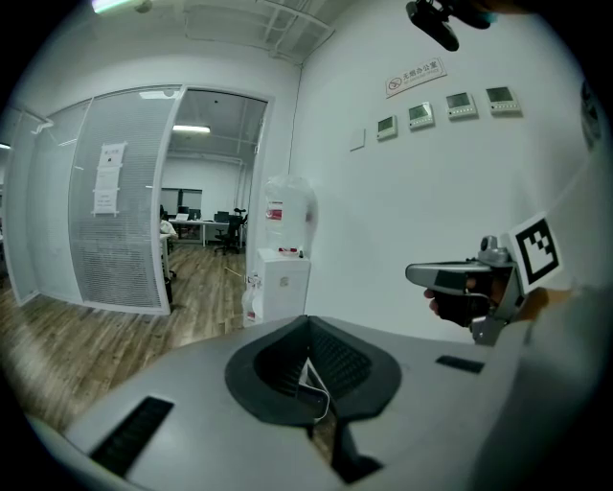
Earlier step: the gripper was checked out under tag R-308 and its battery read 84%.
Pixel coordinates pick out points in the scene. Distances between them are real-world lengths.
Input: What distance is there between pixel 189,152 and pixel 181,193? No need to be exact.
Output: 1250 millimeters
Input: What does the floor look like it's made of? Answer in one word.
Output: Wood
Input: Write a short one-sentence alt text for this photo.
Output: A fisheye view from a gripper shows a white office wall, a water dispenser and an open doorway.
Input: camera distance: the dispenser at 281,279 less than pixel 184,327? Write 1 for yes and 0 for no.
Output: 1
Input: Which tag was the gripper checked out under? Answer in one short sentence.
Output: The gripper was checked out under tag R-308.
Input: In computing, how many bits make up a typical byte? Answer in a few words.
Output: Eight bits
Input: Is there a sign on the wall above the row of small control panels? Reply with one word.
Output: Yes
